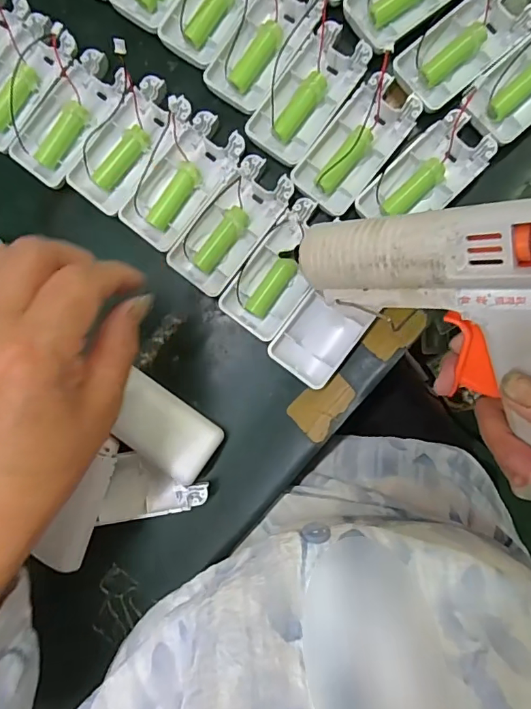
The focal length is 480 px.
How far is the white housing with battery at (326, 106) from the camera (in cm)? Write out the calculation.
Edge pixels: (342, 26), (255, 145)
Physical span ≈ 10.0 cm
Apparent span = √((342 − 255)² + (145 − 26)²) = 147 px
Depth = focal length × physical span ÷ apparent span = 480 × 10.0 ÷ 147 = 32.7 cm
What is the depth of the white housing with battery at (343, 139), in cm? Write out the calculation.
Edge pixels: (393, 77), (300, 192)
Physical span ≈ 10.0 cm
Apparent span = √((393 − 300)² + (192 − 77)²) = 148 px
Depth = focal length × physical span ÷ apparent span = 480 × 10.0 ÷ 148 = 32.4 cm
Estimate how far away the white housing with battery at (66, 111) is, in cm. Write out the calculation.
Edge pixels: (104, 54), (24, 169)
Physical span ≈ 9.9 cm
Apparent span = √((104 − 24)² + (169 − 54)²) = 140 px
Depth = focal length × physical span ÷ apparent span = 480 × 9.9 ÷ 140 = 33.9 cm
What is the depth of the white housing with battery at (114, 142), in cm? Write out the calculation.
Edge pixels: (158, 77), (90, 202)
Physical span ≈ 9.9 cm
Apparent span = √((158 − 90)² + (202 − 77)²) = 142 px
Depth = focal length × physical span ÷ apparent span = 480 × 9.9 ÷ 142 = 33.5 cm
